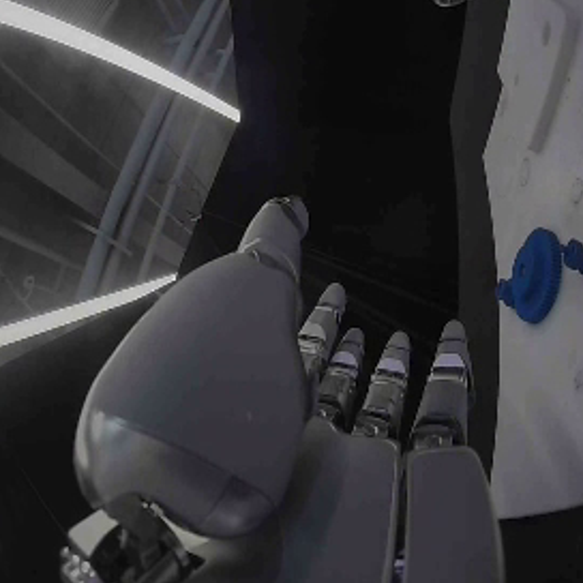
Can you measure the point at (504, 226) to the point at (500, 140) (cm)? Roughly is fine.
Roughly 8 centimetres.
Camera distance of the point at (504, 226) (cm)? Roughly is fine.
Roughly 23 centimetres.
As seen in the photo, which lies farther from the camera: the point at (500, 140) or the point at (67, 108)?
The point at (67, 108).
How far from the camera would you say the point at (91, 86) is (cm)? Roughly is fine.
Roughly 167 centimetres.
